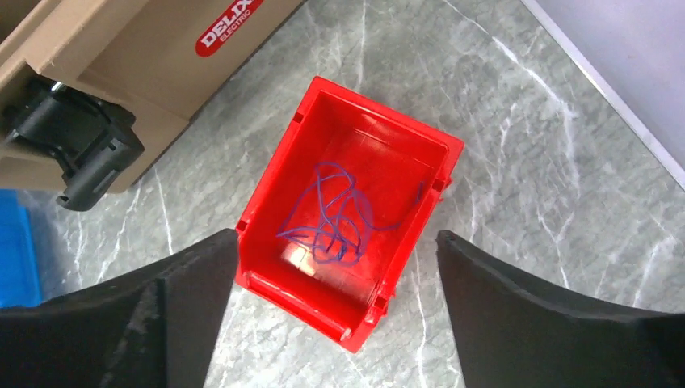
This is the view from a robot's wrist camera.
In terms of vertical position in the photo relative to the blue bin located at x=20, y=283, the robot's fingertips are further up.
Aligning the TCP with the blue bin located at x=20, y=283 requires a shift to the left.
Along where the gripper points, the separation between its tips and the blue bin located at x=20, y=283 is 6.3 centimetres.
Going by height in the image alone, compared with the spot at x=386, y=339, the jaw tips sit higher.
